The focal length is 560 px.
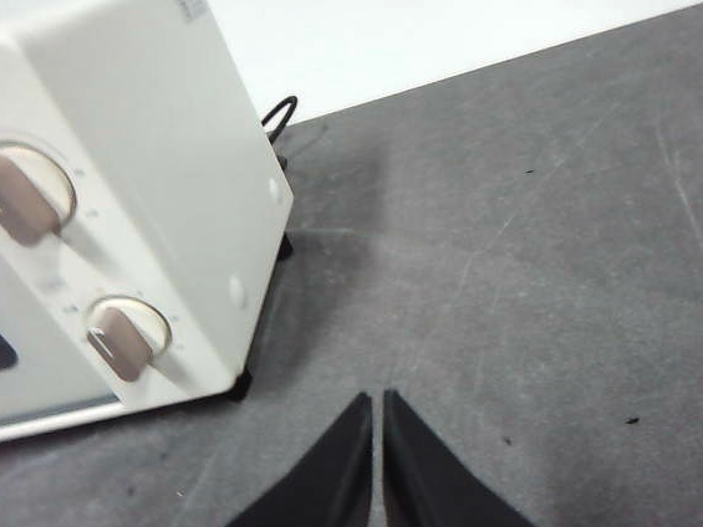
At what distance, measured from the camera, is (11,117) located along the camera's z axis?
0.212 meters

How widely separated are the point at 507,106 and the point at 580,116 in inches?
3.47

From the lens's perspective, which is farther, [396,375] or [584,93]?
[584,93]

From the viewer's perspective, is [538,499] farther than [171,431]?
No

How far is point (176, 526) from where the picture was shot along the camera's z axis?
26.7 cm

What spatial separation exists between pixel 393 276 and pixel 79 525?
226 millimetres

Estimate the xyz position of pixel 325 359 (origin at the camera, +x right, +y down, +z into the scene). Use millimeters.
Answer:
(-15, 57, 330)

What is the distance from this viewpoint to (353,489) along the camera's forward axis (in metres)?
0.089

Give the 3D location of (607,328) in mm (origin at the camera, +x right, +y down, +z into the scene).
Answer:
(129, 33, 278)

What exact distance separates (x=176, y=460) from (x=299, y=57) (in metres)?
0.512

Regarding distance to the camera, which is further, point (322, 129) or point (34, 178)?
point (322, 129)

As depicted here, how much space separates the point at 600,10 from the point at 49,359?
2.106 ft

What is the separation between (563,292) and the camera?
311mm

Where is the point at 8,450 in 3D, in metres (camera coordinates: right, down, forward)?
(-0.213, 0.116, 0.356)

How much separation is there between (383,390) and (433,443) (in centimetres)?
20.3

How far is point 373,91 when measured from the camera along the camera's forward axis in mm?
693

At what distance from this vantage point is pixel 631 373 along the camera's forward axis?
251 millimetres

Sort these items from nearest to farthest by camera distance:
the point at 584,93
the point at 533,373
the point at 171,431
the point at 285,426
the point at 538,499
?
the point at 538,499
the point at 533,373
the point at 285,426
the point at 171,431
the point at 584,93

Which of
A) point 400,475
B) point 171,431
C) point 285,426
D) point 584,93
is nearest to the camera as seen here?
point 400,475

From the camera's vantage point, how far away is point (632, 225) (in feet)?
1.111

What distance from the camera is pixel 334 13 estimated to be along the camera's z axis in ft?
2.114

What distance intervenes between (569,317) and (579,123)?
0.810 ft

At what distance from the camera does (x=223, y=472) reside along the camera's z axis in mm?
284
